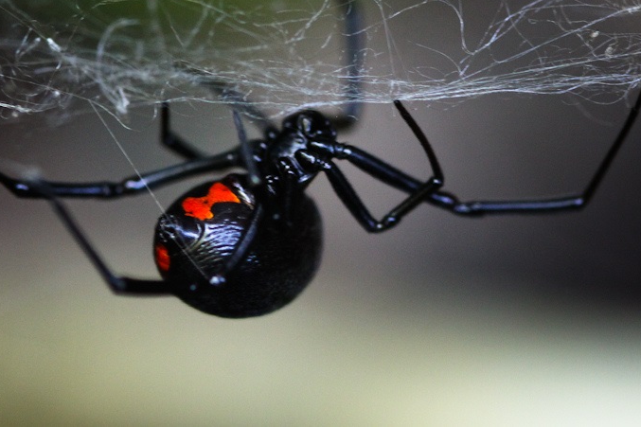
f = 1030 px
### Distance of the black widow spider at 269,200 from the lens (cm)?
~5.9 cm

